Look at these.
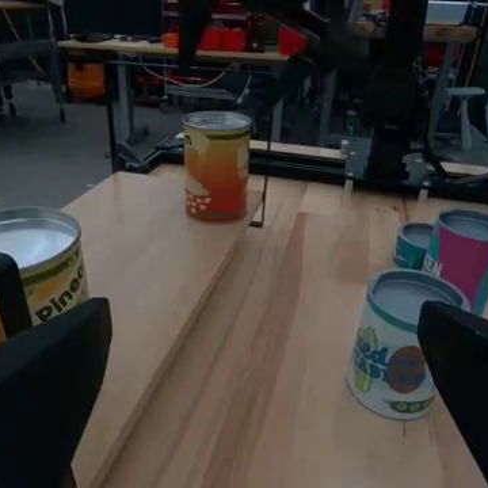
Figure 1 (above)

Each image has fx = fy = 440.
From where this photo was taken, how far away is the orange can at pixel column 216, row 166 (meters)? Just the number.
0.43
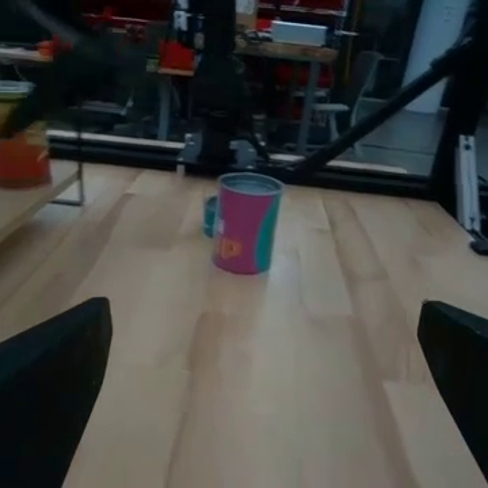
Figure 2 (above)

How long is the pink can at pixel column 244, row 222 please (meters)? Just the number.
0.10
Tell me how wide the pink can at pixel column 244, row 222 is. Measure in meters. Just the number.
0.05
